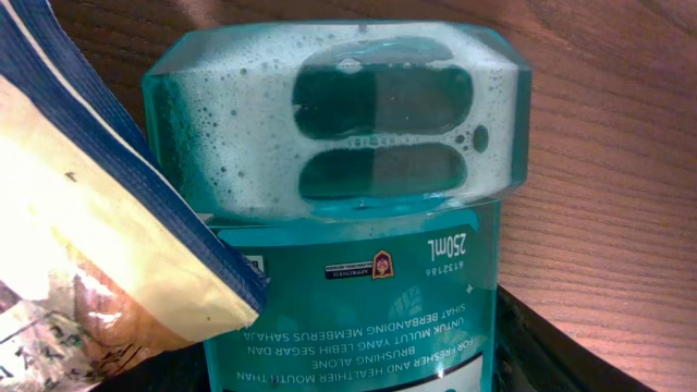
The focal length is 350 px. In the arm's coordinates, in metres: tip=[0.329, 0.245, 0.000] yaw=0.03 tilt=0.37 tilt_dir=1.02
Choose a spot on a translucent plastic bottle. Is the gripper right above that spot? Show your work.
Translucent plastic bottle: pixel (338, 129)
Going straight down, the gripper lands at: (336, 305)
Offset right in the image ≈ -0.008 m
Offset up in the image ≈ 0.049 m
Image right, in the arm's axes = (cos(yaw), sin(yaw)) = (cos(0.03), sin(0.03)) = (1.000, 0.030)
Image up, in the arm's axes = (-sin(yaw), cos(yaw)) = (-0.030, 1.000)
Move = offset right × image right + offset up × image up = -0.008 × (1.000, 0.030) + 0.049 × (-0.030, 1.000) = (-0.009, 0.049) m
Target = tip + move = (0.329, 0.245) + (-0.009, 0.049) = (0.320, 0.294) m
Length of the move = √((-0.009)² + 0.049²) = 0.050 m
Lined up (within 0.02 m)? 0.050 ≥ 0.02, so no
